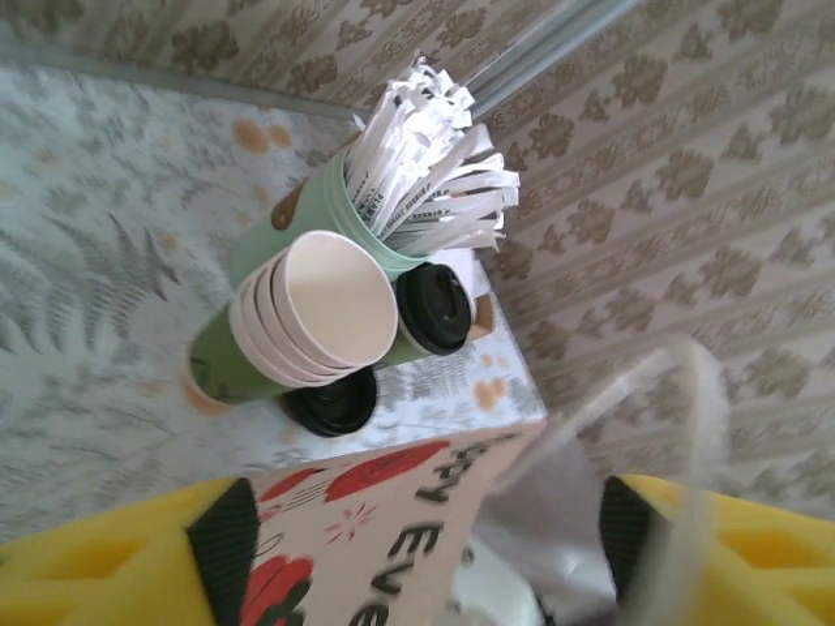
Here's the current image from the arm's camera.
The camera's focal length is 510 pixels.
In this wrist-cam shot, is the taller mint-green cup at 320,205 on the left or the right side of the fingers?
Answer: left
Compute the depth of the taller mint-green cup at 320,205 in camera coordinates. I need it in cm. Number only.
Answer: 36.4
